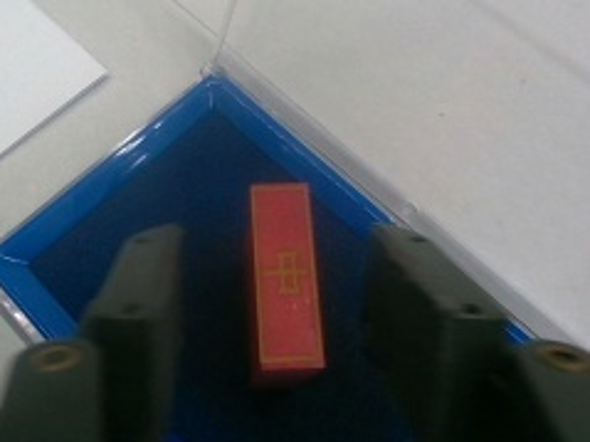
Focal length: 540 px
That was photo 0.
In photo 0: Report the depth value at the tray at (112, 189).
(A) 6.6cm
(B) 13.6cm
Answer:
(B)
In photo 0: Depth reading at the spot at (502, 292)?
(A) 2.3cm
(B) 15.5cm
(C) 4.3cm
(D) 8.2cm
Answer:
(B)
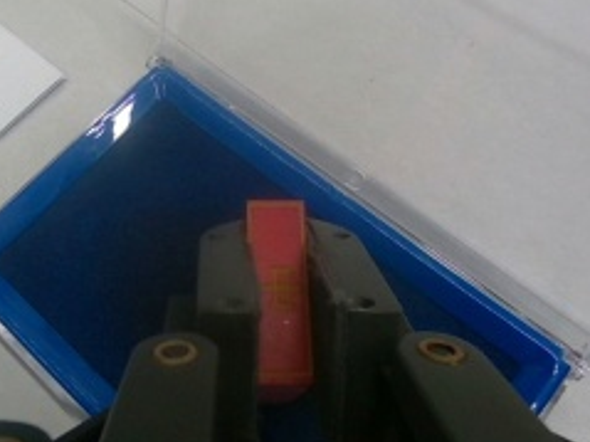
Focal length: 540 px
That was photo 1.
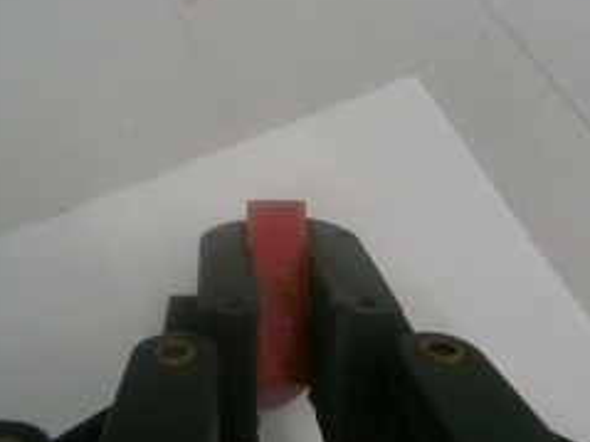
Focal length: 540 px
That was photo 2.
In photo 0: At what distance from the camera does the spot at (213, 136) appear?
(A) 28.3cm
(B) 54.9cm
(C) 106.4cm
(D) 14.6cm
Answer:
(D)
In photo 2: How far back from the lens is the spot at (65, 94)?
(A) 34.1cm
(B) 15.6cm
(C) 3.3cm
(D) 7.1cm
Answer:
(B)
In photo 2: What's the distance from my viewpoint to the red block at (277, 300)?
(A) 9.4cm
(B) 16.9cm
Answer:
(A)
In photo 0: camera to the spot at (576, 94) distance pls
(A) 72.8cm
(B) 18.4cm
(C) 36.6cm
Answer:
(B)
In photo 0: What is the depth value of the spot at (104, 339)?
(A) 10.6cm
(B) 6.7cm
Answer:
(B)
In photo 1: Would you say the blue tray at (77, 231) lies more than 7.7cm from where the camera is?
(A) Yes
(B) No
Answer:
(A)
